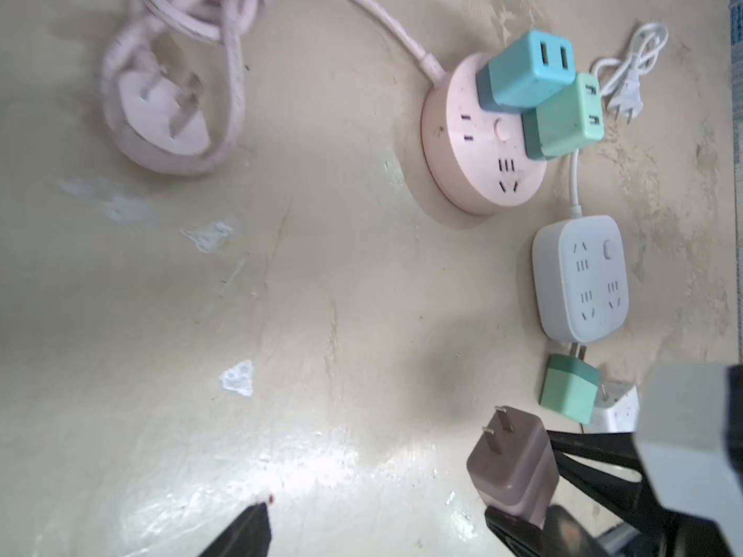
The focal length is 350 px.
(1) If a horizontal line swept up the image from its bottom edge, which would it touch first, the white socket block at (580, 271) or the green charger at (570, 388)?
A. the green charger
B. the white socket block
Solution: A
(2) With one ping from a sonar on the camera, would it pick up the echo off the plug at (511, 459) before the one off the white socket block at (580, 271)?
A. yes
B. no
Solution: A
(3) If the photo were rotated 90 degrees clockwise, which would be further right: the plug or the white socket block at (580, 271)?
A. the white socket block
B. the plug
Solution: A
